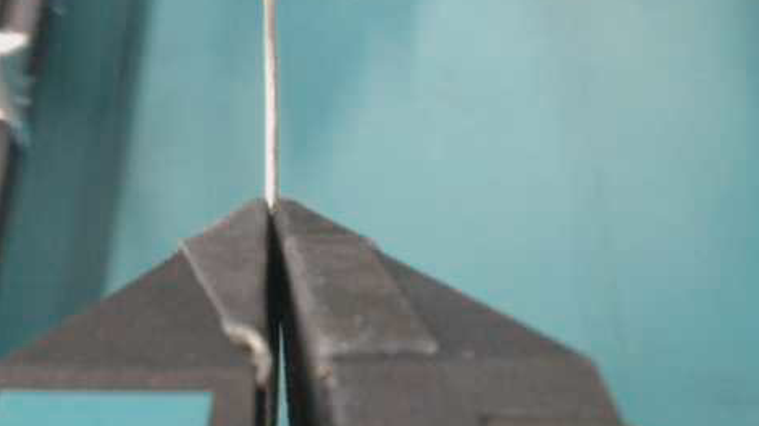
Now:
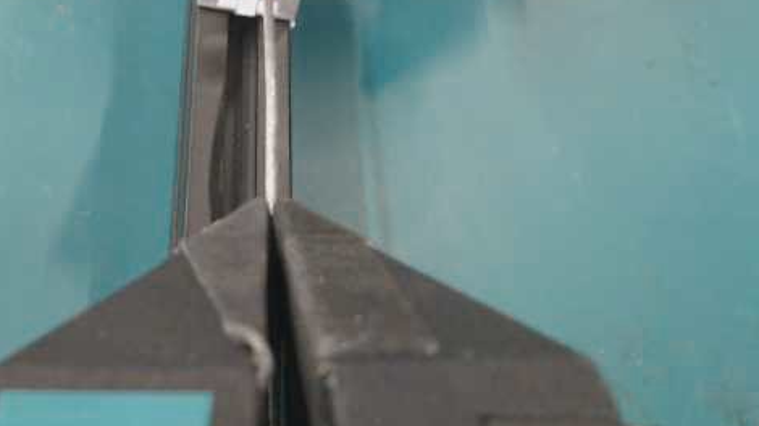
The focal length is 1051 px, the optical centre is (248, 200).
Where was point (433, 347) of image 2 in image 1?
on the gripper
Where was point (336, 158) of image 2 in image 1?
[91, 232]
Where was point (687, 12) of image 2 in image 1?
[448, 64]
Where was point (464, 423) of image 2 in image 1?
on the gripper
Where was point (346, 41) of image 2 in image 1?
[122, 124]
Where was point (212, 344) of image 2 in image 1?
on the gripper
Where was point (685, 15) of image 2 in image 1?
[445, 68]
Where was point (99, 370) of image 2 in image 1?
on the gripper
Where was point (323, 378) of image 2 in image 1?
on the gripper
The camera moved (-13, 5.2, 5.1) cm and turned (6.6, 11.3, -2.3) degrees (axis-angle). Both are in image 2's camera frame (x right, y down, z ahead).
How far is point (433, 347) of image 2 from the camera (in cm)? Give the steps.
In image 1: it moves with the camera, so can't triangulate
Depth by eye ≈ 9.7 cm
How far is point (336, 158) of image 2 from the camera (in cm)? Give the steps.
In image 1: (91, 232)
Lens distortion: small
With the camera's turn undone = (91, 232) rotated by (-6.6, -11.3, 2.3) degrees = (-137, 348)
Parallax in x = -137 - 336 = -473 px
Pixels from centre = -137 - 248 = -385 px
Depth = (focal length × move right - pixels from centre × move ahead) / parallax = (1051 × (-13) - (-385) × 5.1) / (-473) = (-13663 - (-1963.5)) / (-473) = -11699.5 / (-473) = 24.7 cm
